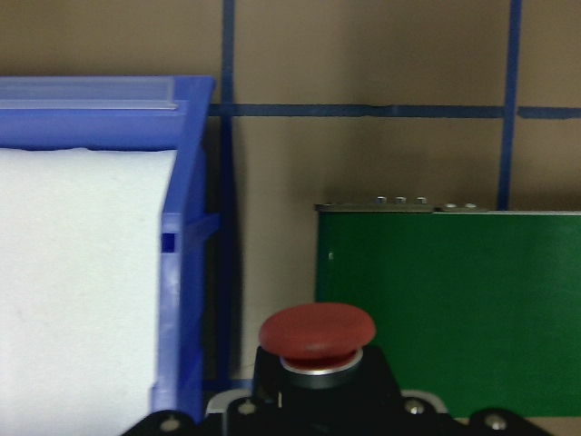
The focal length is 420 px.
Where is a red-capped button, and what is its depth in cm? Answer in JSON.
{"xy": [313, 335], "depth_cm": 14.0}
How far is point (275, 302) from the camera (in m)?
0.39
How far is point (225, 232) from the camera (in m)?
0.38
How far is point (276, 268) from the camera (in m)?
0.38
